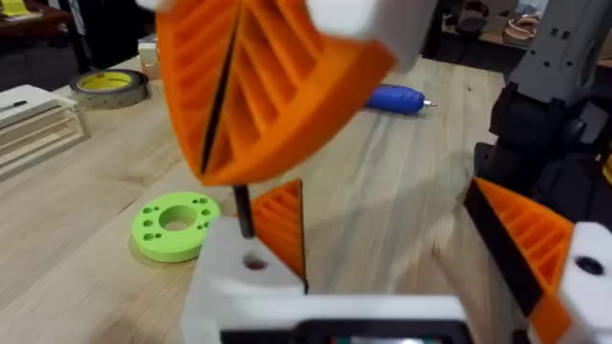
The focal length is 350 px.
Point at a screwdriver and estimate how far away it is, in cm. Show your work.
Location: (394, 98)
Edge pixels: (400, 113), (403, 87)
Size in the image = √((403 − 400)² + (113 − 87)²) = 26 px
Actual size ≈ 4.4 cm
Depth = focal length × actual size ÷ size in the image = 350 × 4.4 ÷ 26 = 59.2 cm
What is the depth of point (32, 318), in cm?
28.6
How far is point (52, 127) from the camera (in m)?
0.468
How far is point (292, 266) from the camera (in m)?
0.134
